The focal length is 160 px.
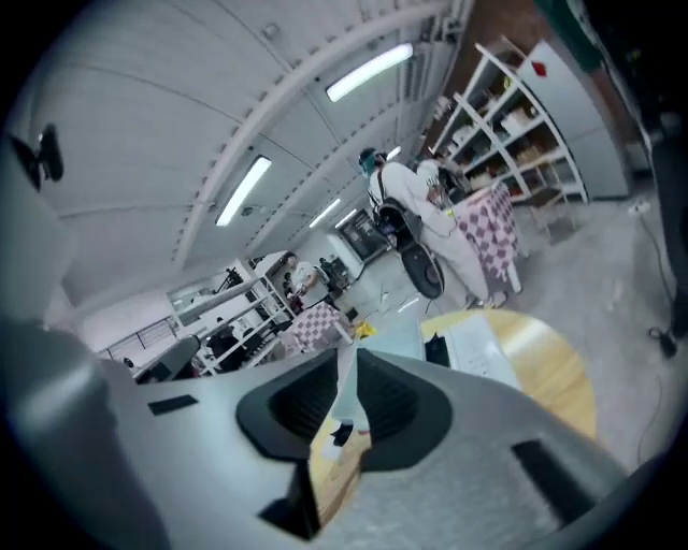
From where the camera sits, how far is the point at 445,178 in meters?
2.030

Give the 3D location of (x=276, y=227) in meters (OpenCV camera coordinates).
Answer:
(-1.840, -1.171, 4.069)

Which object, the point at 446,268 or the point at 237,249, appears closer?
the point at 446,268

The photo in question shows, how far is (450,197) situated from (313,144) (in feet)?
7.848

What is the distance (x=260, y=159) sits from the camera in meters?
1.511

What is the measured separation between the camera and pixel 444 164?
2.013m

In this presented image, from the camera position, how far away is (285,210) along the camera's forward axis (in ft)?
11.391

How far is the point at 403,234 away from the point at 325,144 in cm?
255.5

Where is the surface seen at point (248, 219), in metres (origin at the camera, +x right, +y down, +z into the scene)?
(-2.012, -1.068, 3.001)

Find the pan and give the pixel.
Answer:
(392, 342)

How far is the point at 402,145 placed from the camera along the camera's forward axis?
3954 mm

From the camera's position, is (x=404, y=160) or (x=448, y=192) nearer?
(x=448, y=192)

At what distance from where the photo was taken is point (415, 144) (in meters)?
4.260

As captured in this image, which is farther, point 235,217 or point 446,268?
point 235,217

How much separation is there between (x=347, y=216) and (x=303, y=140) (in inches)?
122.51

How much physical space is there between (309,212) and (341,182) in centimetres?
130.3

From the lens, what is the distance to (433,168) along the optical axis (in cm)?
198.9

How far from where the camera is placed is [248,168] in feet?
5.068
